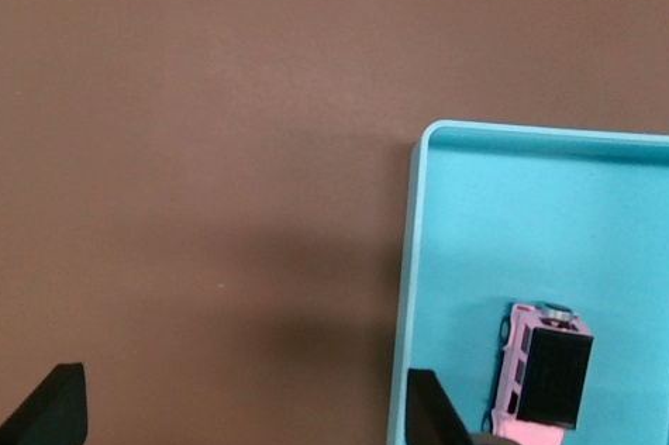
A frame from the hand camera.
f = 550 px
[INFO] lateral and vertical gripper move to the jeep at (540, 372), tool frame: 19.3 cm to the right, 10.0 cm down.
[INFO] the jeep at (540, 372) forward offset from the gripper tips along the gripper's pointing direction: 21.0 cm.
